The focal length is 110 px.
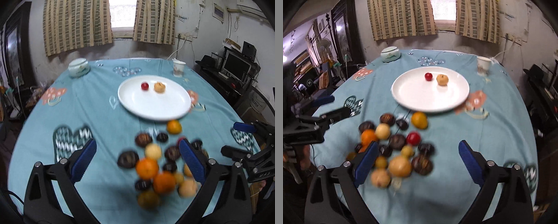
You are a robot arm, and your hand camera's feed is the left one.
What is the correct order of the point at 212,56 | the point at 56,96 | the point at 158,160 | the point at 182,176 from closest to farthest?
1. the point at 182,176
2. the point at 158,160
3. the point at 56,96
4. the point at 212,56

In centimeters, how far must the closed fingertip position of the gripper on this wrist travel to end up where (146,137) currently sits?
11.5

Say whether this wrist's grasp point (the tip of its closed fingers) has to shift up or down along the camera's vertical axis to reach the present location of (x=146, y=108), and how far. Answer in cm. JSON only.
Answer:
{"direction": "up", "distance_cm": 3.6}

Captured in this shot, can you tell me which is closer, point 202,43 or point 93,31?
point 93,31

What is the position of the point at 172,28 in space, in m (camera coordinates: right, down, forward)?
(0.374, -0.847, 0.831)

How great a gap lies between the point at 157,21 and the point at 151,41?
232mm

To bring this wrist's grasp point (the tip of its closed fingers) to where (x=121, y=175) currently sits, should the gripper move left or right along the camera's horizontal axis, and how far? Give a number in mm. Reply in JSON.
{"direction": "left", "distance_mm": 32}

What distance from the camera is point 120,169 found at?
195 millimetres

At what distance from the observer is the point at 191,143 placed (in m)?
0.225

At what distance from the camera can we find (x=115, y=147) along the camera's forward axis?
0.235 meters

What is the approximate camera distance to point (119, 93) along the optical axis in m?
0.339

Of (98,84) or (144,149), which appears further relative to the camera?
(98,84)

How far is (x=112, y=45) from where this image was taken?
3.274 ft

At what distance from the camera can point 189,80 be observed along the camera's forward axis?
0.491 metres

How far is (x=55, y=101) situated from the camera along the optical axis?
0.342 meters

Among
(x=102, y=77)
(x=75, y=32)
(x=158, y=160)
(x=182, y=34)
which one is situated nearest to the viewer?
(x=158, y=160)

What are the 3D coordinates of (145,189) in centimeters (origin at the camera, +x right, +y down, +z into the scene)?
(1.5, 14.5, 15.0)

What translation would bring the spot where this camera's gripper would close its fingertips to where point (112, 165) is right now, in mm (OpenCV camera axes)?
(-53, 85, 70)

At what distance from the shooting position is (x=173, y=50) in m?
1.109

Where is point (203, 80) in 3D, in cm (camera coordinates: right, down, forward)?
(39.0, -17.1, 51.4)

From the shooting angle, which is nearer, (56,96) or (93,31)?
(56,96)

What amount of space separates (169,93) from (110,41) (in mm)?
938

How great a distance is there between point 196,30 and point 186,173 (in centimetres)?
151.7

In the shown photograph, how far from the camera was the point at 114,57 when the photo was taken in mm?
1102

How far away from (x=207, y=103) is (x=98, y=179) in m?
0.439

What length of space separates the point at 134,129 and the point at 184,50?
131.0 cm

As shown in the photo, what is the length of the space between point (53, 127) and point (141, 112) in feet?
0.941
